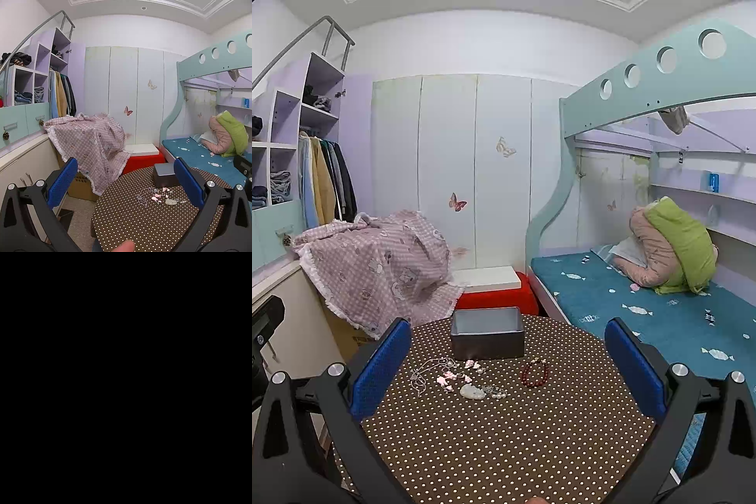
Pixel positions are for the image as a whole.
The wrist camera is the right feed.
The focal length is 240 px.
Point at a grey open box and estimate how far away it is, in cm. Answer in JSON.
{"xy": [487, 337], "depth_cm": 42.7}
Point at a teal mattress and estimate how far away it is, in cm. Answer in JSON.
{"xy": [683, 322], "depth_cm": 89.8}
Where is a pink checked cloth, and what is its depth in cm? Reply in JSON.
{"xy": [380, 267], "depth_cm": 88.3}
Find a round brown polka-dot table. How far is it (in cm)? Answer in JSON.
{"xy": [509, 434], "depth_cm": 27.6}
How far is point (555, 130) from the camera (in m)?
1.567
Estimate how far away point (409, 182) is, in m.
1.502
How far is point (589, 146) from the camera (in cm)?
161.8
